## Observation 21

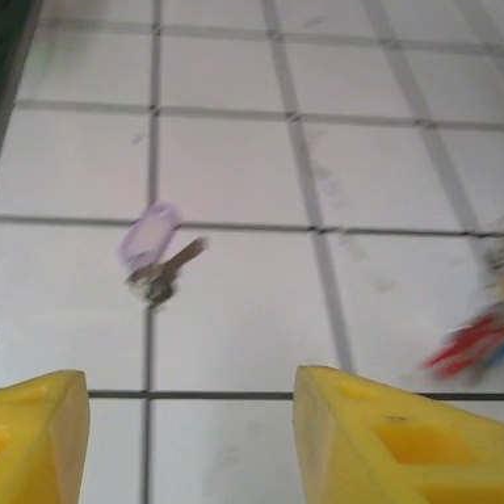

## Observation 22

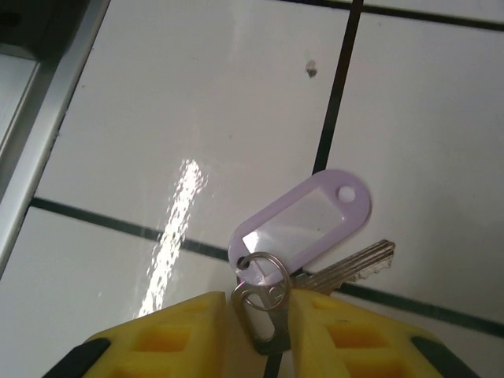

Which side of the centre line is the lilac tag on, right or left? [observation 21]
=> Left
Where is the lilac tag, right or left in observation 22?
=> Right
